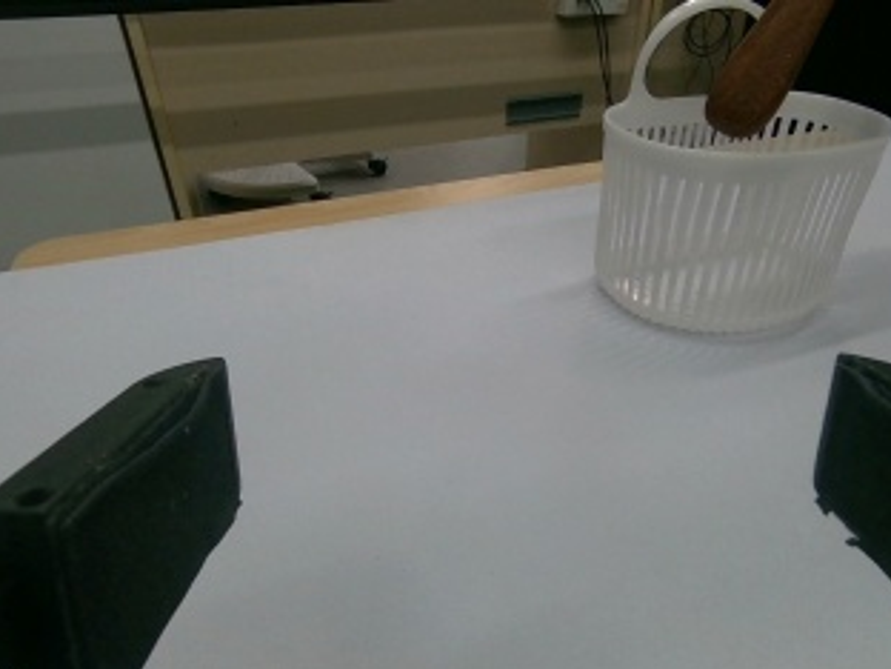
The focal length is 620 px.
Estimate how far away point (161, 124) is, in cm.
125.4
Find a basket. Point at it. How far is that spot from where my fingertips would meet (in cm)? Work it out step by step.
Where the fingertips would meet: pixel (513, 384), depth ≈ 11.4 cm
Basket: pixel (726, 210), depth ≈ 27.0 cm
Ahead = object depth - fingertip depth = 27.0 - 11.4 = 15.6 cm
Right of the fingertips ≈ 10.7 cm
Down from the fingertips ≈ -6.6 cm
Straight-line distance = sqrt(ahead^2 + right^2 + down^2) = sqrt(15.6^2 + 10.7^2 + (-6.6)^2) = 20.0 cm
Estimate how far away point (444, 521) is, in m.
0.22
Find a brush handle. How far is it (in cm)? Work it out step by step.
Position in the image: (755, 78)
Opposite edges: (740, 44), (794, 77)
Span in pixels = sqrt((794 - 740)^2 + (77 - 44)^2) = 63 px
Actual span ≈ 2.8 cm
Distance = focal length * actual span / span in pixels = 620 * 2.8 / 63 = 27.6 cm
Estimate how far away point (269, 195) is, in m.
1.87
